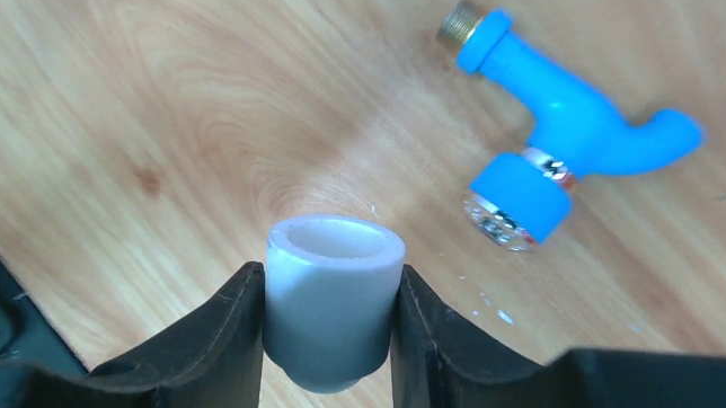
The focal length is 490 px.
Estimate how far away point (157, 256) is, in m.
0.27
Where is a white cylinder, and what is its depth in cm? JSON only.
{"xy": [316, 320], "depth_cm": 10.8}
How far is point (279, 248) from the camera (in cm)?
11.0
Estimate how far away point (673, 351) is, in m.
0.21
